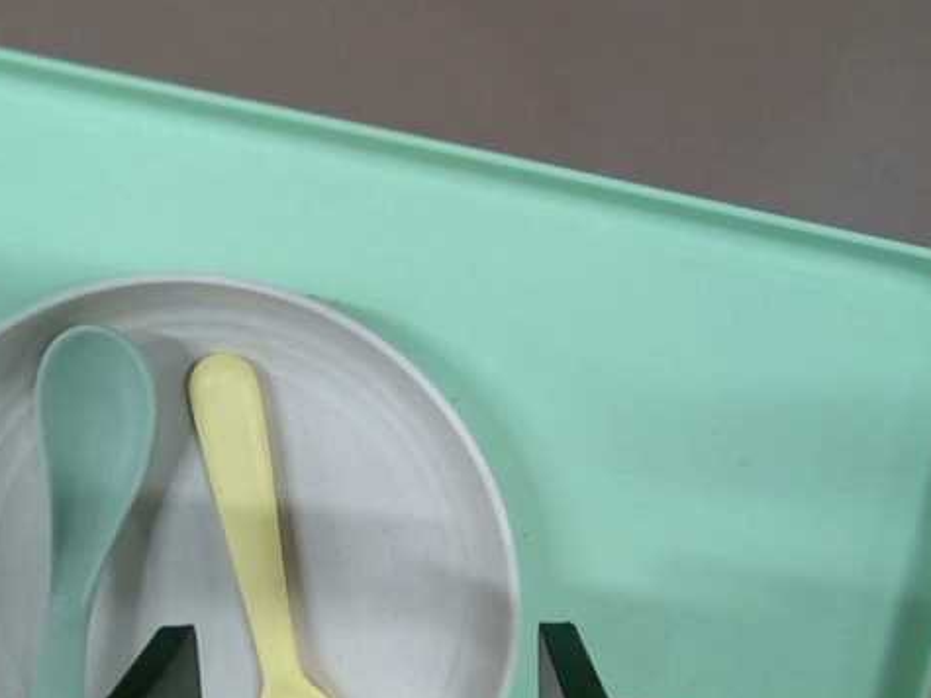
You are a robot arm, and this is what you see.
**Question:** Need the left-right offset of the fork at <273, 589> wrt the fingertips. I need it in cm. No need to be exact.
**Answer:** 3 cm left

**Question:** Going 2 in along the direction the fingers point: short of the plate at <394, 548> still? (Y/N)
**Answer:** Y

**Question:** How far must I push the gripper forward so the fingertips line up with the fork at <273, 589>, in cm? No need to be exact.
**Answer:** about 7 cm

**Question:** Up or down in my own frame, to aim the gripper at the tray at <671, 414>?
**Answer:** up

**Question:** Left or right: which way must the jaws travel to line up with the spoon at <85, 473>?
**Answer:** left

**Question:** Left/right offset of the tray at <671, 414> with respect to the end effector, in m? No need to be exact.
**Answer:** 0.09 m right

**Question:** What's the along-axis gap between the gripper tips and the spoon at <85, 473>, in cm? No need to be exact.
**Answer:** about 7 cm

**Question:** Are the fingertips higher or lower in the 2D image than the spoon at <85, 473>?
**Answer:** lower

